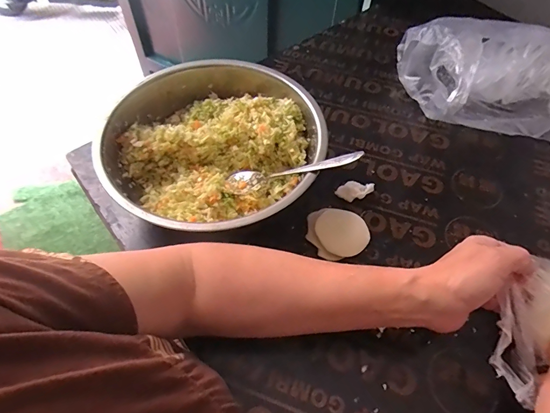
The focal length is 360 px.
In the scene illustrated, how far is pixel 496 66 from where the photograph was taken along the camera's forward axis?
0.51 metres

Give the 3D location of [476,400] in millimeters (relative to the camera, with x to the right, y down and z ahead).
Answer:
(185, 178, 336)

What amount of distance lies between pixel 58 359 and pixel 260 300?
0.16 meters

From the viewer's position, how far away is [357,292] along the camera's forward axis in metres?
0.30

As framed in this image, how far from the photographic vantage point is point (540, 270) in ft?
1.11

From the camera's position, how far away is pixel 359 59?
24.20 inches

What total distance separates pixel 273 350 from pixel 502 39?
0.49 meters

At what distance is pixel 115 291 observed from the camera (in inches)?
9.13

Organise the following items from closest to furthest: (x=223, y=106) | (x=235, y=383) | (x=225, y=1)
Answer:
1. (x=235, y=383)
2. (x=223, y=106)
3. (x=225, y=1)

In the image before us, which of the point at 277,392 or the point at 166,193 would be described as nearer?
the point at 277,392

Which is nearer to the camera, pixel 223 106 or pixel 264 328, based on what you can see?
pixel 264 328

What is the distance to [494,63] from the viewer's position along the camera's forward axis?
0.51 metres

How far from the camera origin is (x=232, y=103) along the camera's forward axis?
464mm

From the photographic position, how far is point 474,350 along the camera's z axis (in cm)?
36.3

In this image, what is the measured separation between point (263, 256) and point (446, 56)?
313 mm

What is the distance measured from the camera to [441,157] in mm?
500

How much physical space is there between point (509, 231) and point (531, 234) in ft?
0.08

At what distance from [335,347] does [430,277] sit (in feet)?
0.39

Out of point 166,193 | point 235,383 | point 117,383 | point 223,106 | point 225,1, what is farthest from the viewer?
point 225,1

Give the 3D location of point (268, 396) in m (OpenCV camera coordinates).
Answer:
(-0.006, 0.175, 0.332)

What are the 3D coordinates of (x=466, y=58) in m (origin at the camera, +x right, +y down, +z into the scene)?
(0.206, -0.159, 0.398)

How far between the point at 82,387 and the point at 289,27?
30.43 inches

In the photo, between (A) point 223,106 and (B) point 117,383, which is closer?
(B) point 117,383
